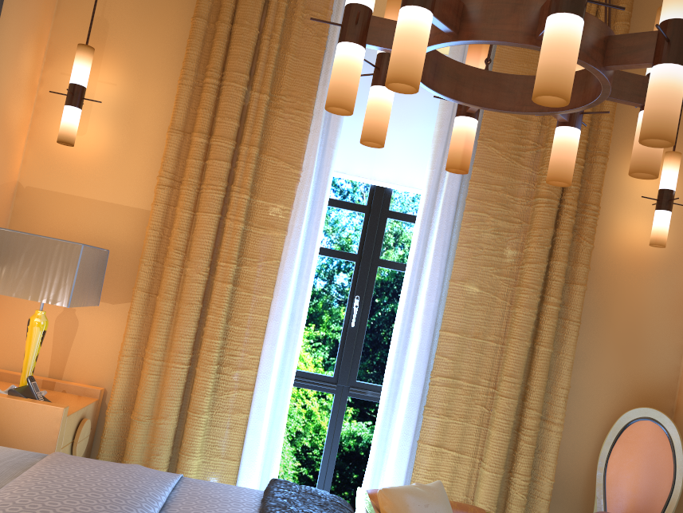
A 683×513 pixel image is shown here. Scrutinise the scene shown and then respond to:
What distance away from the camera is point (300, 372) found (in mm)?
4199

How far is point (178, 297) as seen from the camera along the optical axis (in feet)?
12.3

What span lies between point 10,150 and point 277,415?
2.00 metres

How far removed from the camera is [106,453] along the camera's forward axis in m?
3.66

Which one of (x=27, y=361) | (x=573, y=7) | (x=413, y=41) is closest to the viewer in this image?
(x=573, y=7)

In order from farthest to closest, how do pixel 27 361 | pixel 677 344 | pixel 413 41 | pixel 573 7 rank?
pixel 677 344 > pixel 27 361 > pixel 413 41 > pixel 573 7

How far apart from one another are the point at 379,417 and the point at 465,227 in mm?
1150

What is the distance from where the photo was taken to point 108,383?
12.7 feet

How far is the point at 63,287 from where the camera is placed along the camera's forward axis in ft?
10.5

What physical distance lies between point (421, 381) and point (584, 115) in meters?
1.72

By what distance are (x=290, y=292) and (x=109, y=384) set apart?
44.2 inches

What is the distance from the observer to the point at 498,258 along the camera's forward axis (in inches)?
154

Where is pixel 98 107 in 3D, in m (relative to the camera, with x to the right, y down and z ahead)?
(-1.35, -0.83, 3.95)

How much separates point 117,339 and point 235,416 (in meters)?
0.78

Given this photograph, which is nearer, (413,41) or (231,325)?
(413,41)

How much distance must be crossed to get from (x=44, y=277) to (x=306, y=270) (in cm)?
134

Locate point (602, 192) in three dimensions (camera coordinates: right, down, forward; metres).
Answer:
(1.53, -0.37, 4.13)

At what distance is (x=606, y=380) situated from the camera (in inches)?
160

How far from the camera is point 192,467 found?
3666mm

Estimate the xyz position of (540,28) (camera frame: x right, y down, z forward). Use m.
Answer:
(0.51, -0.59, 1.83)

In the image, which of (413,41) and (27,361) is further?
(27,361)

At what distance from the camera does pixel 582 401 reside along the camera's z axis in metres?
4.05
